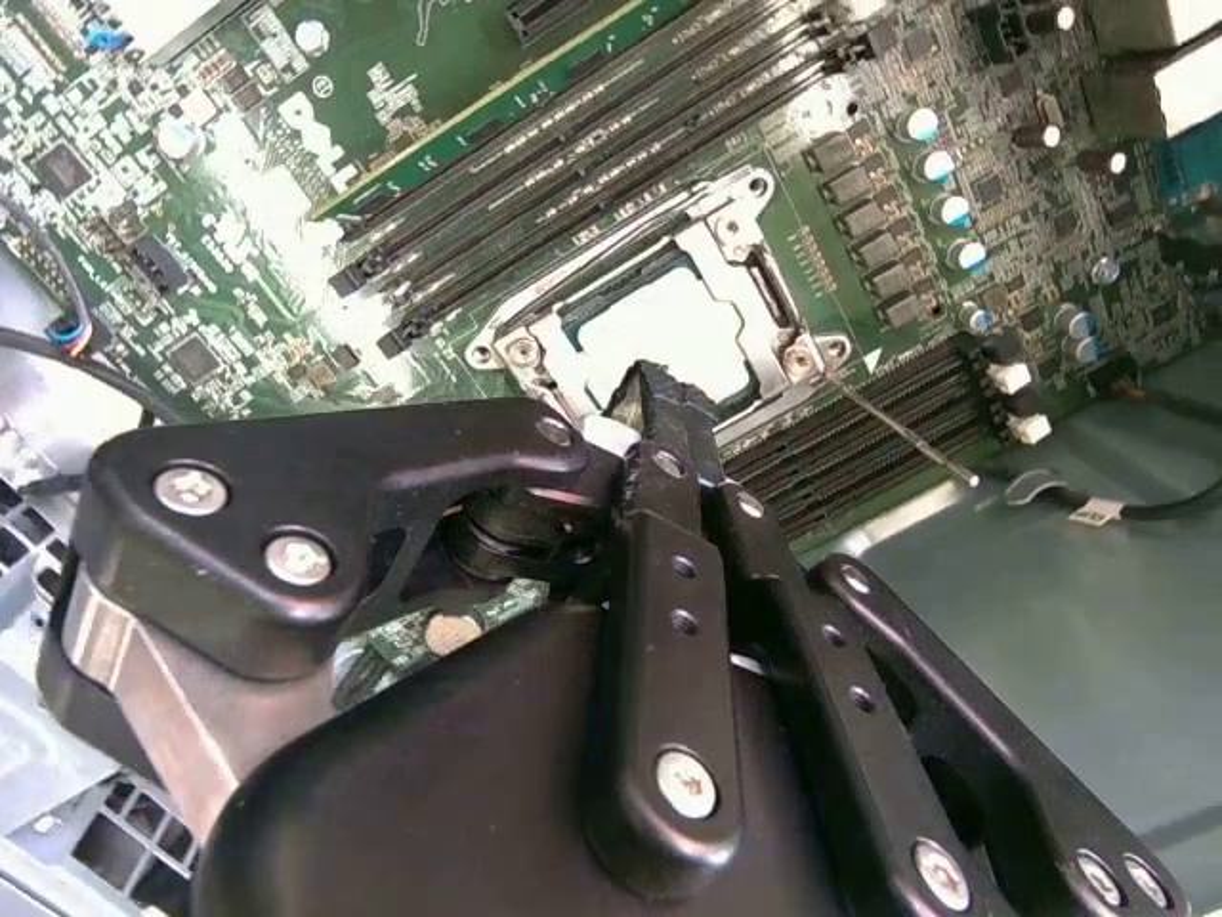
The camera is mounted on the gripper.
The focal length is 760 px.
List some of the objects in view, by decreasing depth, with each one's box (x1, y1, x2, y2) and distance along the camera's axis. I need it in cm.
- black cable: [981, 468, 1222, 522], 22.6 cm
- black cable: [1115, 382, 1222, 428], 21.2 cm
- green motherboard: [0, 0, 1203, 541], 20.9 cm
- black cable: [0, 329, 181, 424], 20.9 cm
- black cable: [0, 189, 94, 334], 20.3 cm
- green RAM module: [311, 0, 697, 220], 17.9 cm

